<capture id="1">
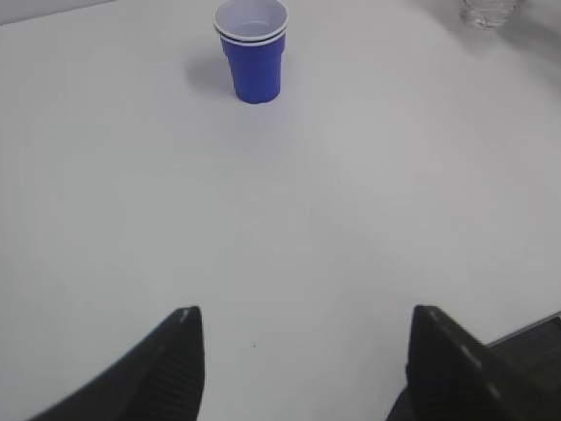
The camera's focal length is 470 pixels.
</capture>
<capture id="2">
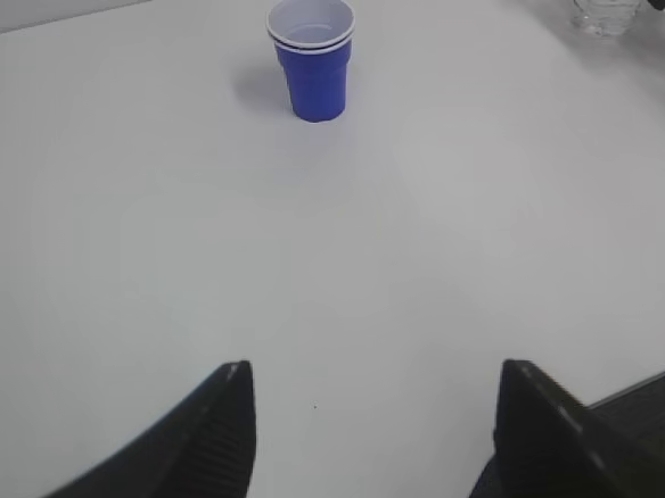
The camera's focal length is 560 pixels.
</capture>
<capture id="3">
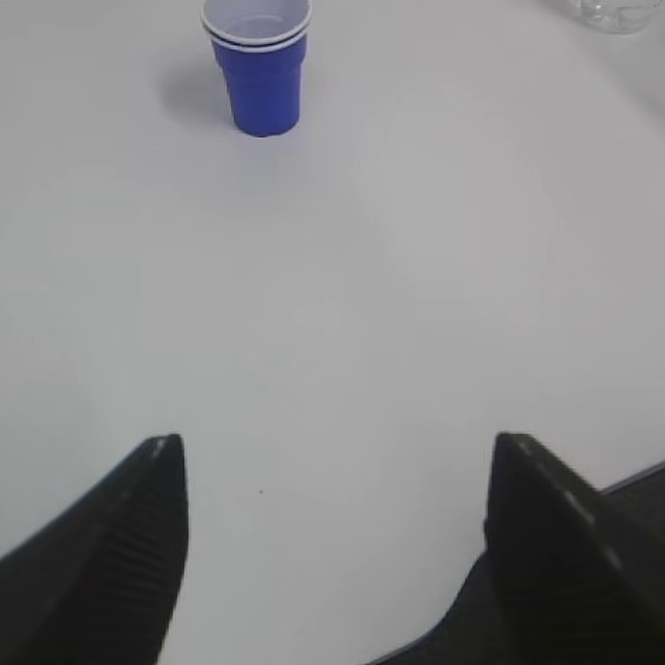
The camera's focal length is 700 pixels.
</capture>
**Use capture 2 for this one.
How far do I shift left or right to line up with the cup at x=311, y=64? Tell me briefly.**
Estimate: 0.047 meters left.

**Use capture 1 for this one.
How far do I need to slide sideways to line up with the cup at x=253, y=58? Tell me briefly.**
0.045 meters left, more or less.

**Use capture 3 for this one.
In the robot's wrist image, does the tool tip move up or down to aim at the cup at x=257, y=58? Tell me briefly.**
Up in the wrist-cam view.

